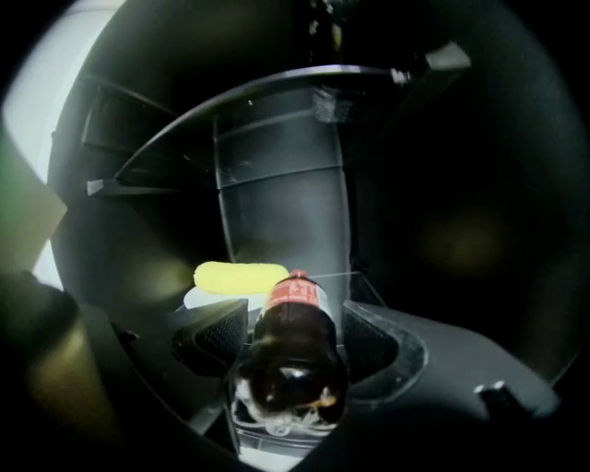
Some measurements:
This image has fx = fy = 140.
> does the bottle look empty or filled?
Filled with something dark
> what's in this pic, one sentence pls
A dark bottle with a red and white label sits between the gripper's jaws, with a yellow rounded object just beyond it on the left.
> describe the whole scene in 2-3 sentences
It's a dim, fisheye view with dark surroundings and a bright white patch at the upper left edge. A dark bottle with a red and white label is at the lower centre between the gripper's jaws. A yellow, elongated object with something white under it is just to the left of the bottle's far end.
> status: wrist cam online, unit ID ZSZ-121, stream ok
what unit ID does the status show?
The unit ID is ZSZ-121.
> Quick one: the surface at (290, 233) or the surface at (265, 319), which is farther out from the camera?
the surface at (290, 233)
> If you measured from the camera, would the point near (277, 185) or the surface at (233, 336) be closer?
the surface at (233, 336)
